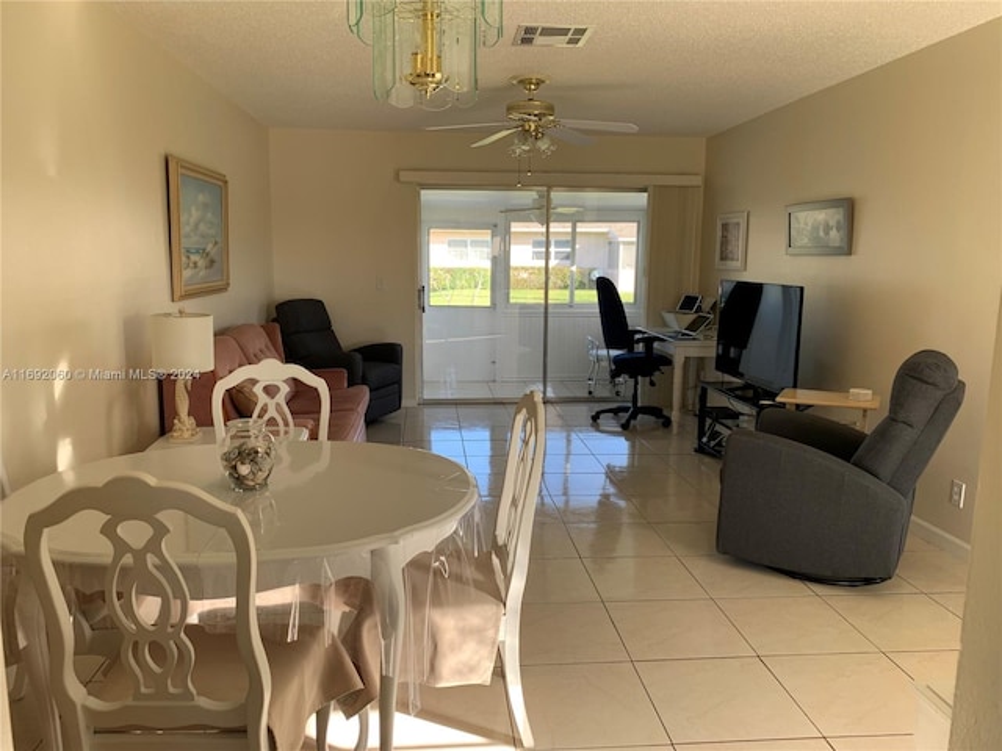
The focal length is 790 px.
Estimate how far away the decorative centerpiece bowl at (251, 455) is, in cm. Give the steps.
Edge pixels: (248, 419), (248, 491)
True size ≈ 19.8 cm
Apparent size = 491 - 419 = 72 px
Distance from the camera = focal length · true size / apparent size = 790 · 19.8 / 72 = 217.2 cm
